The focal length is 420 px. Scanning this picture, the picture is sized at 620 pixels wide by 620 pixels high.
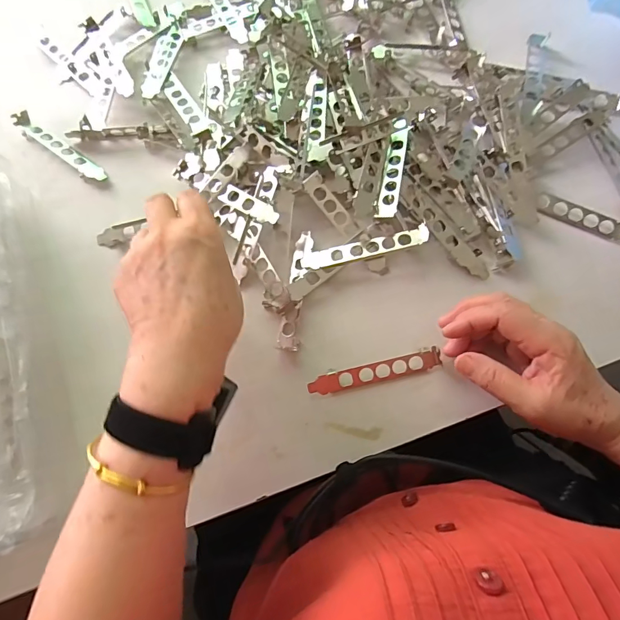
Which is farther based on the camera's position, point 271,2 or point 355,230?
point 271,2

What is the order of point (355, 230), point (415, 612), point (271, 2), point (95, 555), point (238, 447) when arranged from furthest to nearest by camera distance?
point (271, 2), point (355, 230), point (238, 447), point (95, 555), point (415, 612)

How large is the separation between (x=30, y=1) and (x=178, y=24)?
0.614ft

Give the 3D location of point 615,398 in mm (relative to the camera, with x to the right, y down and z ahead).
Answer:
(230, 67, 314)

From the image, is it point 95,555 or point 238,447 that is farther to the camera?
point 238,447

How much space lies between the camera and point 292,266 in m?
0.40

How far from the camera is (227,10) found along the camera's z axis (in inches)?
18.56

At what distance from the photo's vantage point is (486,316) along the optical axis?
1.085 ft

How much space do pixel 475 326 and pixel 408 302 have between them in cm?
7.4

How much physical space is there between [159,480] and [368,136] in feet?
1.12

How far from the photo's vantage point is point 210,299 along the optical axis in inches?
10.29

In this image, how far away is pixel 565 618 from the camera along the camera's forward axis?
0.18 meters

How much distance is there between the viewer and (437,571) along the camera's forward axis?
0.688 ft

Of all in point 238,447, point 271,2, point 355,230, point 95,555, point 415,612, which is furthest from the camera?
point 271,2

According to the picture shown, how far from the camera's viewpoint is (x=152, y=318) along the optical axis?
255 mm

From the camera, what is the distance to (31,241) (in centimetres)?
41.3

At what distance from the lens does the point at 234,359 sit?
0.39 metres

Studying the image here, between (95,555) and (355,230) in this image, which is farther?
(355,230)

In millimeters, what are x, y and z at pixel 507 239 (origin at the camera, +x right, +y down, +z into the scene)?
(189, -67, 400)

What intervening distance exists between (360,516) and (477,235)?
0.900 ft

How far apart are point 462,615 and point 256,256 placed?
0.31 m

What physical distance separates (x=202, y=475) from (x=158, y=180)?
29.8 centimetres

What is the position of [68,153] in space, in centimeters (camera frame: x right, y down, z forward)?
(-25.4, -16.5, 43.8)
